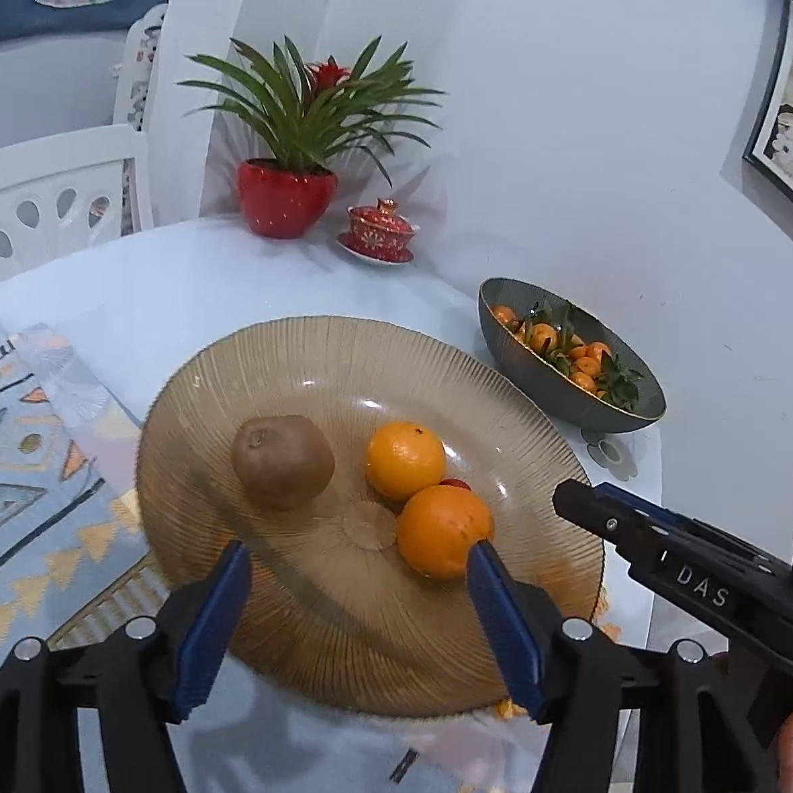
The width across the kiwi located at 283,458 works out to 0.055 m.
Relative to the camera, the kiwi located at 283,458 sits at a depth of 0.222 m.
